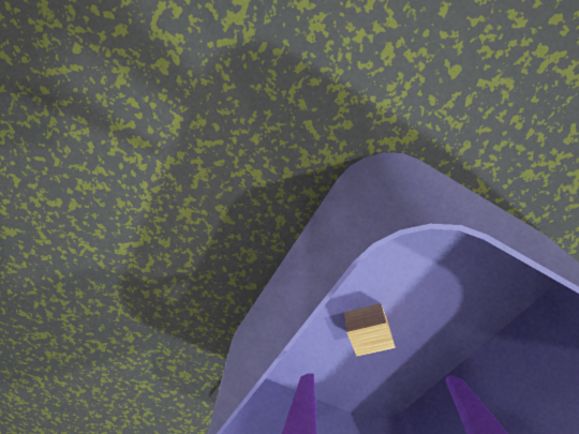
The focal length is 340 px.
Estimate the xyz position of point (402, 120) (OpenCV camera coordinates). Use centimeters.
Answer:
(6.2, -5.3, 18.1)

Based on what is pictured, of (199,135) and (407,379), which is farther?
(407,379)

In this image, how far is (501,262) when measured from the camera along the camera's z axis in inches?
8.43

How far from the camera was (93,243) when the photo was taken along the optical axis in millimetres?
231

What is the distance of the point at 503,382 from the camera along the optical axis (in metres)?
0.22

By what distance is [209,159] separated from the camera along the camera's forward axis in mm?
198

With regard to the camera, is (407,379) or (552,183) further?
(407,379)

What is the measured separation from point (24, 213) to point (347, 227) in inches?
8.46

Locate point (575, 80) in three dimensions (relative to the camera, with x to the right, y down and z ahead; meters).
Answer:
(0.145, -0.069, 0.168)

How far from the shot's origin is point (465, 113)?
0.583ft

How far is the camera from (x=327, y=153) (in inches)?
7.58

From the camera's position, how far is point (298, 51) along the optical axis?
0.553 feet

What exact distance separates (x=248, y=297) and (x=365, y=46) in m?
0.18

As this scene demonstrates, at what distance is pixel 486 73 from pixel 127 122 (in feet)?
0.64

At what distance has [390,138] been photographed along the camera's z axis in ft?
0.61

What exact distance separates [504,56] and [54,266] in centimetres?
30.8
